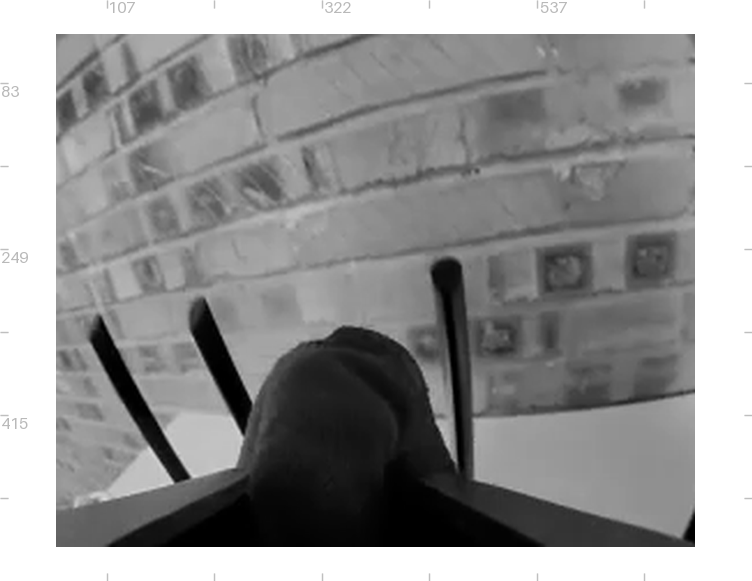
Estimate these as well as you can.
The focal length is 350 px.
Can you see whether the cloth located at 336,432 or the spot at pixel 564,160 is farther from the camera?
The spot at pixel 564,160.
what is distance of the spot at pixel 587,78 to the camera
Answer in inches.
9.0in.
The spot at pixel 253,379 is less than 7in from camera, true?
No.
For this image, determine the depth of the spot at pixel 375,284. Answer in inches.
12.9in.
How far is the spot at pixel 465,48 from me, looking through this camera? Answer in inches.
9.4in.
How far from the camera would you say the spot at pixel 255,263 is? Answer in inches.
13.7in.
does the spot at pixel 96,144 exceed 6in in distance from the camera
Yes.
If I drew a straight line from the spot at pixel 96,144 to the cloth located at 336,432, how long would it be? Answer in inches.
18.5in.
